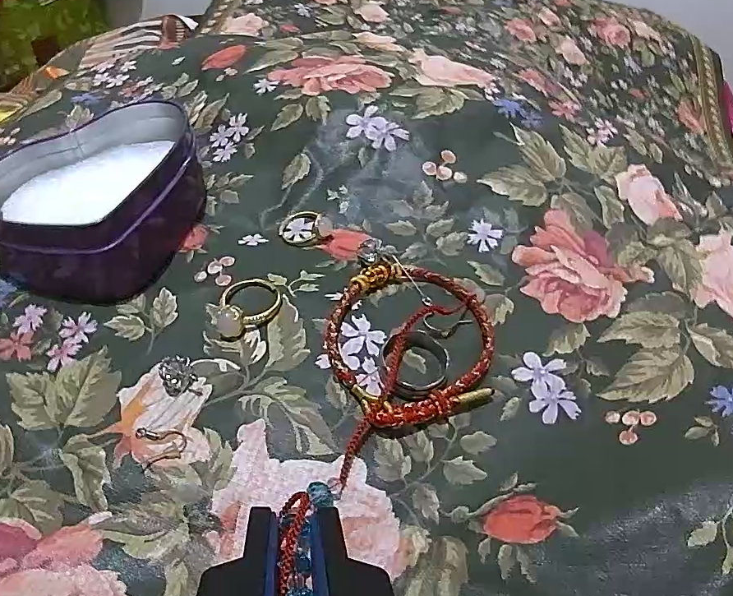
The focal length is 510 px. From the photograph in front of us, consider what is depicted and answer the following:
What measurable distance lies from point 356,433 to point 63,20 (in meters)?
1.744

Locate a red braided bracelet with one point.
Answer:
(412, 350)

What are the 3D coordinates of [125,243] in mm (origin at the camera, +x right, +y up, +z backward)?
(-79, 21, -156)

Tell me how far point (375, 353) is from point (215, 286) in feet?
0.203

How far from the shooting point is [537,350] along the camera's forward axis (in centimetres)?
16.4

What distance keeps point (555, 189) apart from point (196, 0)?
167.2 centimetres

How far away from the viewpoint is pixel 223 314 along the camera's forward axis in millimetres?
162

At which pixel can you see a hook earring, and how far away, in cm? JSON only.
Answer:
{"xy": [161, 437], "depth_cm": 12.9}

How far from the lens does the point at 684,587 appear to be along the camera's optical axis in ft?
0.283

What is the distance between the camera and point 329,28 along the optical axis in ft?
1.837

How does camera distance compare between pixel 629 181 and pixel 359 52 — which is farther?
pixel 359 52

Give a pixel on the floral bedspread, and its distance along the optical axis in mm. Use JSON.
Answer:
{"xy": [629, 350], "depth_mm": 154}

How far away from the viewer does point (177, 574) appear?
0.102m

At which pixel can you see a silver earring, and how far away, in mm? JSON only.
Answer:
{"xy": [177, 376], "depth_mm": 145}

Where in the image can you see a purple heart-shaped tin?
(95, 214)

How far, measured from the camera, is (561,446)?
13.3 cm

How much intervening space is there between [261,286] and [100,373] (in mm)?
62

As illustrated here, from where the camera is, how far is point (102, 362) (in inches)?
5.77

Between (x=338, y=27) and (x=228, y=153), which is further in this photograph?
(x=338, y=27)

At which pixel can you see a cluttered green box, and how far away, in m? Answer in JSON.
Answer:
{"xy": [13, 21], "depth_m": 1.064}

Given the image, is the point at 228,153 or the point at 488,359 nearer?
the point at 488,359

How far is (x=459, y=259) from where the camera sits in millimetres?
197

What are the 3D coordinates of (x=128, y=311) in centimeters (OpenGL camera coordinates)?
(-8.2, -0.2, -16.3)
